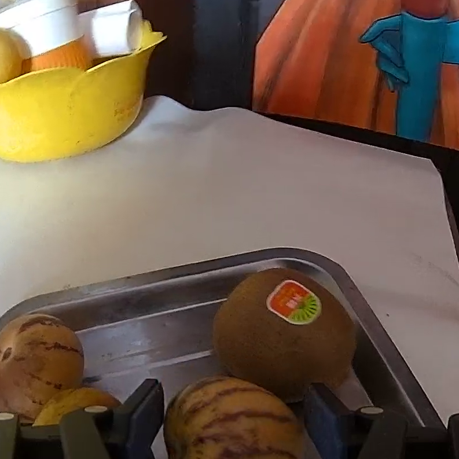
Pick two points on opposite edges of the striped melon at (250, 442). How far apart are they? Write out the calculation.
True span ≈ 4.6 cm
Endpoints: (165, 442), (303, 442)
Span in pixels = 303 − 165 = 138 px
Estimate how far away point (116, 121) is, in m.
0.350
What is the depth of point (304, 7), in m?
0.538
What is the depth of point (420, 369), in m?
0.210
